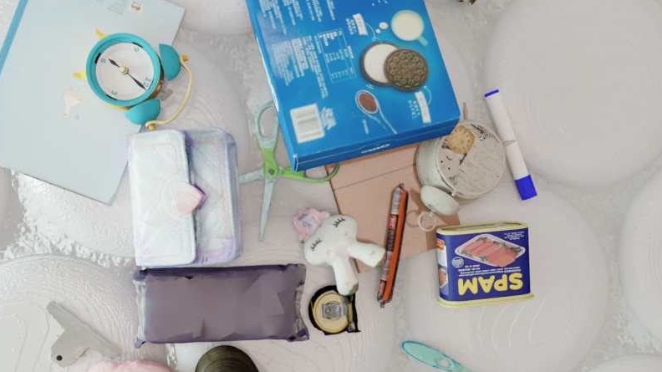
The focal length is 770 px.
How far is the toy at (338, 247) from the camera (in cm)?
92.0
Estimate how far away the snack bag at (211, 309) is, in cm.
90.7
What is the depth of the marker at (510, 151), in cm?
96.1
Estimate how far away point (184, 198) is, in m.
0.857
